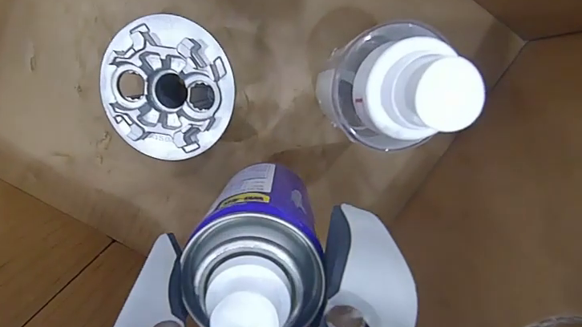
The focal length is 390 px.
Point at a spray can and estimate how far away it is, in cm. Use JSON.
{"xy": [252, 268], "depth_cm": 9.2}
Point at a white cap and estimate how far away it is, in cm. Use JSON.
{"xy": [248, 300], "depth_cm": 8.3}
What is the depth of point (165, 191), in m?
0.239
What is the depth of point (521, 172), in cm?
16.0
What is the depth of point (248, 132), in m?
0.224
